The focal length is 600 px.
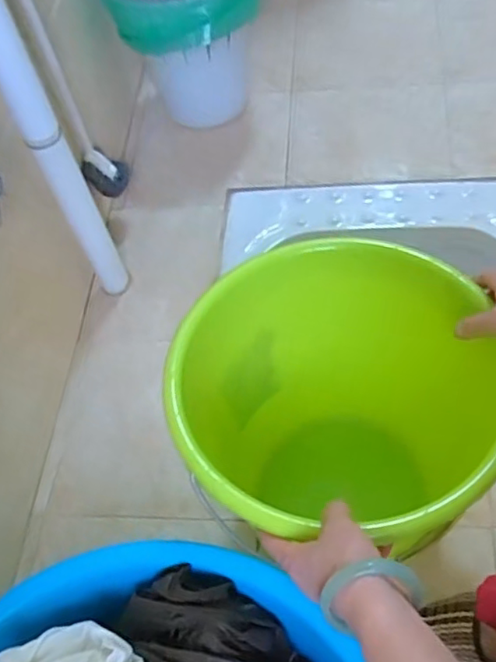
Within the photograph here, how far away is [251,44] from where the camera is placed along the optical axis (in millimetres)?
1346

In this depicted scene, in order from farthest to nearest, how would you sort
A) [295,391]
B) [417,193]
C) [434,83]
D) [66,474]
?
[434,83] > [417,193] > [66,474] > [295,391]

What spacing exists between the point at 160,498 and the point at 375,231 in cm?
58.1

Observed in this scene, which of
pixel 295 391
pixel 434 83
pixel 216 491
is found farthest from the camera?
pixel 434 83

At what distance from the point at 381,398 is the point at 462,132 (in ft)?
1.983

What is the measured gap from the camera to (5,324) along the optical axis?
0.786 metres

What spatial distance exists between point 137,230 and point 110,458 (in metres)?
0.433

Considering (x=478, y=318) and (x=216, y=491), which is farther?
(x=478, y=318)

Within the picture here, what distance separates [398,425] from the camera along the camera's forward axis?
793 millimetres

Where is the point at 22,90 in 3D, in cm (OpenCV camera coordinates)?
(-26.0, -27.2, 76.5)

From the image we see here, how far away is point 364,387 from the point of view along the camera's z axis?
75.6cm

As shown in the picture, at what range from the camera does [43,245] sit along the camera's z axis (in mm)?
903

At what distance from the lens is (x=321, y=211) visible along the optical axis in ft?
3.537

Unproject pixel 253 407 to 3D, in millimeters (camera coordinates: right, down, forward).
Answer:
(7, 99, 750)

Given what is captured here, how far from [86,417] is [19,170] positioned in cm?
34.9

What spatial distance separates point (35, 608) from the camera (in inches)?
23.03

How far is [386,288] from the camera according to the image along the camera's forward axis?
24.99 inches

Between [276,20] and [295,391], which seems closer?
[295,391]

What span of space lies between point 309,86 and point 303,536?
1.043 meters

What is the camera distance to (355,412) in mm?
787

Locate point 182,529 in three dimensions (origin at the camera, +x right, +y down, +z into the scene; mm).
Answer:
(-87, 265, 771)

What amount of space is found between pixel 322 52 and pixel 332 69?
0.052 m

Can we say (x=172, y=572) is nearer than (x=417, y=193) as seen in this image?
Yes
